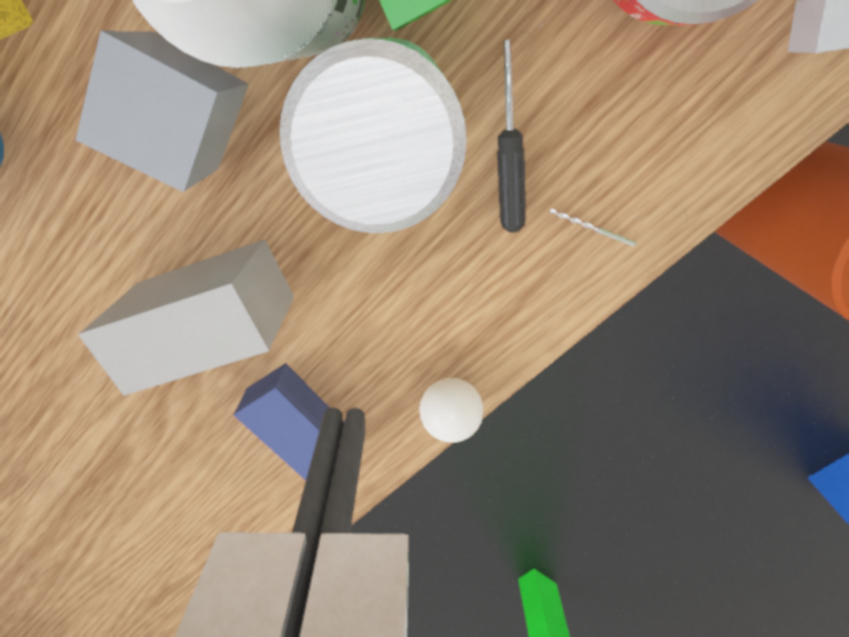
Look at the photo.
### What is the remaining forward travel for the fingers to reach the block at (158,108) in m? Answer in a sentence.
Along the gripper's pointing direction, the block at (158,108) lies ahead of the fingertips by 0.141m.

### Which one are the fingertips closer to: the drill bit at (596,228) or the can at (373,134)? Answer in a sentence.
Comparing the drill bit at (596,228) with the can at (373,134), the fingertips are nearer to the can.

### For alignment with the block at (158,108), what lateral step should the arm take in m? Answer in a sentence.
Seen from the wrist camera, the block at (158,108) is offset from the fingertips by 0.094m left.

